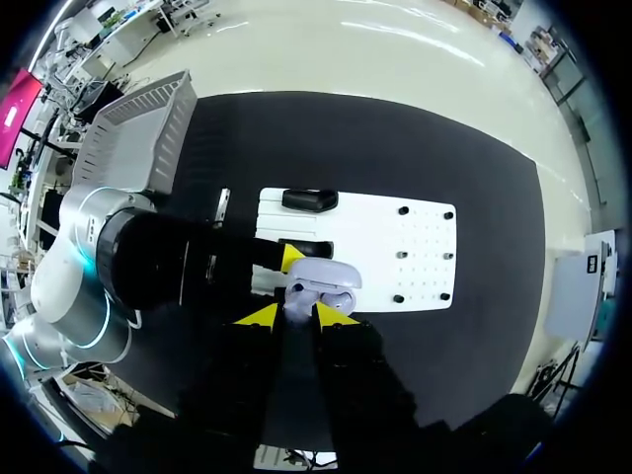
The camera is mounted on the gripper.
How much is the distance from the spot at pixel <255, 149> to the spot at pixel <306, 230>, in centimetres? 14.7 cm
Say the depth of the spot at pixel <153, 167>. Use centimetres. 23.4 cm
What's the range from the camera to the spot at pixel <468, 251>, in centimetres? 26.0 cm
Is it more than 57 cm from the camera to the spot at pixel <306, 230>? no
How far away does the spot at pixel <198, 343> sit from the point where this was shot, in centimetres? 26.0 cm
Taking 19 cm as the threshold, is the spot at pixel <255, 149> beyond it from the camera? yes
